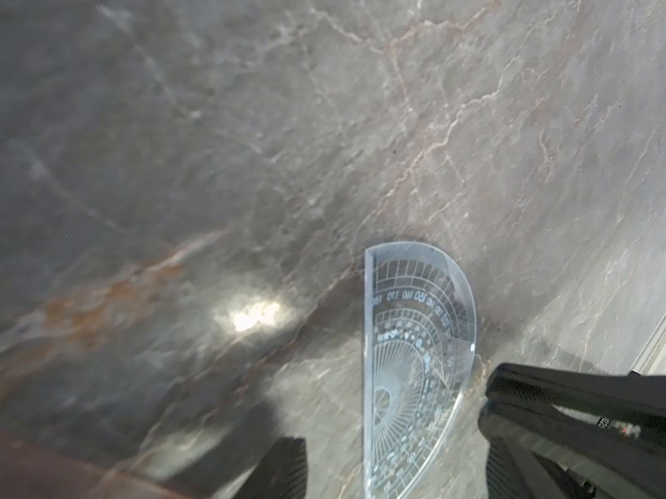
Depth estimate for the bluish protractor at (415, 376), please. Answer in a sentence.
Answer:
The bluish protractor at (415, 376) has a depth from the camera of 13.1 centimeters.
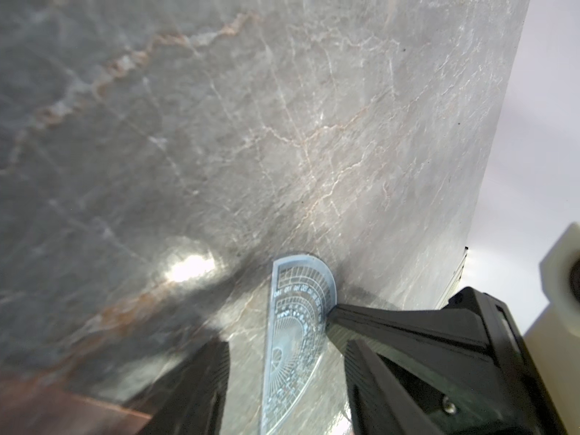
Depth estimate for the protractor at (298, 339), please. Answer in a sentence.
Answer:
The protractor at (298, 339) has a depth from the camera of 13.6 centimeters.
